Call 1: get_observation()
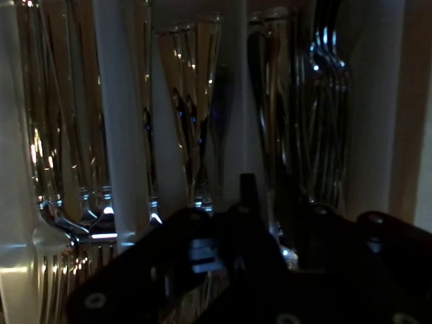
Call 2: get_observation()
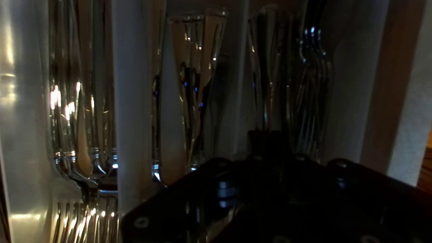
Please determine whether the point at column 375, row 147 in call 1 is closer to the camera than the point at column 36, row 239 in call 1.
Yes
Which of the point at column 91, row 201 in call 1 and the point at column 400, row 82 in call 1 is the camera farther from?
point at column 91, row 201 in call 1
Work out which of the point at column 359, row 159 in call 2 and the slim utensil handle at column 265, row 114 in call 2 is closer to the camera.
point at column 359, row 159 in call 2
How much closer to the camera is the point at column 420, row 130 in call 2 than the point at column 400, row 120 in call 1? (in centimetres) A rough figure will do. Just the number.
4
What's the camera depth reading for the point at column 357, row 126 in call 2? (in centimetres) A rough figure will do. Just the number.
15
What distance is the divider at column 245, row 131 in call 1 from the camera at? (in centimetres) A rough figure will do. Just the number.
20
